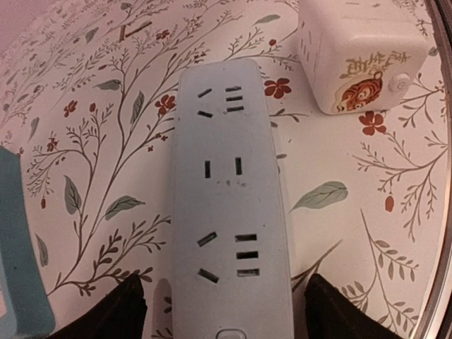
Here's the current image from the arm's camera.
how far forward along the gripper's pointing direction is the grey strip relative to the finger tips
Answer in centimetres. Answer in JSON. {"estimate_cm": 1.3}
how far sideways is the grey strip from the tool tip
Answer in centimetres. Answer in JSON. Use signs: + is right. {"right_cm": 0.2}
For alignment with the grey strip, how much vertical motion in the tool frame does the gripper need, in centimetres? Answer in JSON. Use signs: + is down. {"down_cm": -3.6}
